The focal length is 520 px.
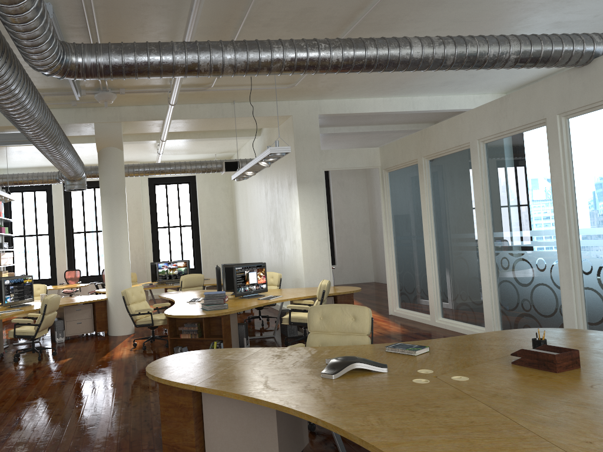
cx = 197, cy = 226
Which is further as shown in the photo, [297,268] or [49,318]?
[297,268]

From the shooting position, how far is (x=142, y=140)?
1279cm

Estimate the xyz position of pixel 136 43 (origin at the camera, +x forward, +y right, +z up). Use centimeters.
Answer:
(508, -59, 177)

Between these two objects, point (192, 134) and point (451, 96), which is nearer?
point (451, 96)

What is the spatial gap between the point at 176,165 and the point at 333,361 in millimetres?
9770

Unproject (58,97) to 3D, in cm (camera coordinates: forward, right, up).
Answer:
(927, -246, 227)

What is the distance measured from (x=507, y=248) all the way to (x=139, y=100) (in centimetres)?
654

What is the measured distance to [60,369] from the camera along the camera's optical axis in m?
7.56

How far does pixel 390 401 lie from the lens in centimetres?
294

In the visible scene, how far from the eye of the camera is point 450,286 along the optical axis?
866 cm

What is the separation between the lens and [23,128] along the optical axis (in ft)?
22.3

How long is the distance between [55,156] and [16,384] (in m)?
3.84

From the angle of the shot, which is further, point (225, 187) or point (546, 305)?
point (225, 187)

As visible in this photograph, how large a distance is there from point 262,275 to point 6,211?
10619mm

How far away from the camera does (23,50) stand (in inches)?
172

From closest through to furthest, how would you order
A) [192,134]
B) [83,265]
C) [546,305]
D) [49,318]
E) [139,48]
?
[139,48] → [546,305] → [49,318] → [192,134] → [83,265]

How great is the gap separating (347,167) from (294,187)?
1.14 meters

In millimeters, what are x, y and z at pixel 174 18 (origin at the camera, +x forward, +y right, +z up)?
(6332, -281, 2517)

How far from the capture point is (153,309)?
9.25 meters

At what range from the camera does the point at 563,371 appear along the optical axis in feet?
10.8

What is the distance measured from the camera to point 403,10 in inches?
258

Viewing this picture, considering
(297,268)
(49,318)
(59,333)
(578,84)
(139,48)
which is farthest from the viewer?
(297,268)

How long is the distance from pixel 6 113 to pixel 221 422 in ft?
14.1
